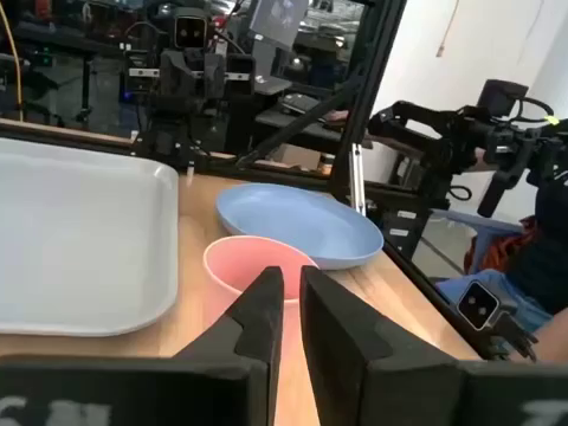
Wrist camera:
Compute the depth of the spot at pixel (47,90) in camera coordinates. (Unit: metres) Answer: Approximately 2.613 metres.
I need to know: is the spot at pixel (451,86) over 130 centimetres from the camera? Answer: yes
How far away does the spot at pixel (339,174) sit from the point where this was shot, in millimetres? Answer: 738 millimetres.
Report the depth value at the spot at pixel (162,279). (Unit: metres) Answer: Its depth is about 0.364 metres.
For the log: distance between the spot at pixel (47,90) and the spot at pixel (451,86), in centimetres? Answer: The distance is about 261.6 centimetres.
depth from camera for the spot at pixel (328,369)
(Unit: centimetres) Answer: Looks like 7.9 centimetres.
